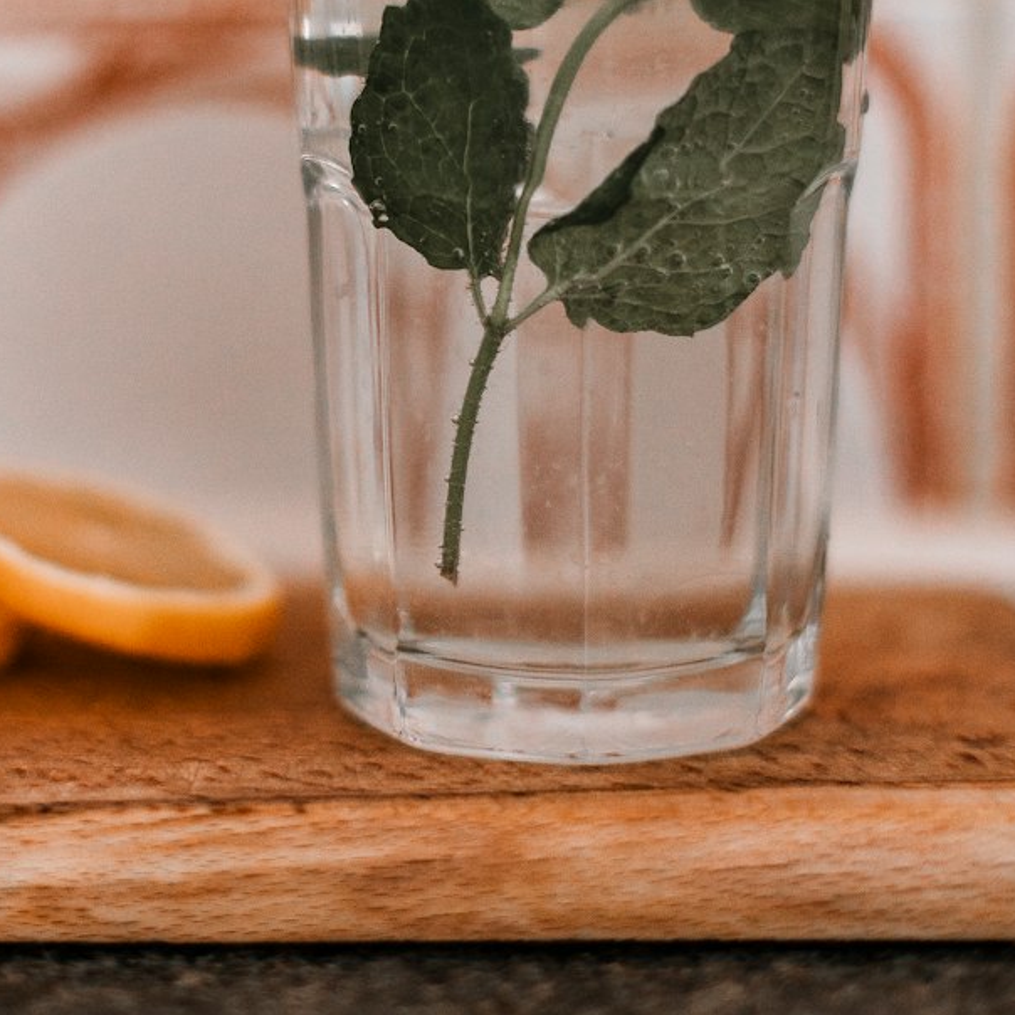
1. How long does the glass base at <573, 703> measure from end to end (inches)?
2.4 inches.
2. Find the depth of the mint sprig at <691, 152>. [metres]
0.438 metres.
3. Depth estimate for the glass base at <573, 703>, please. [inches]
17.7 inches.
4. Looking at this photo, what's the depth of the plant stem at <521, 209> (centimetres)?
44.0 centimetres.
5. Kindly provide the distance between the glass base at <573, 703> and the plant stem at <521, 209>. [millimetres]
65 millimetres.
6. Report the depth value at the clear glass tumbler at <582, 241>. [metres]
0.439 metres.
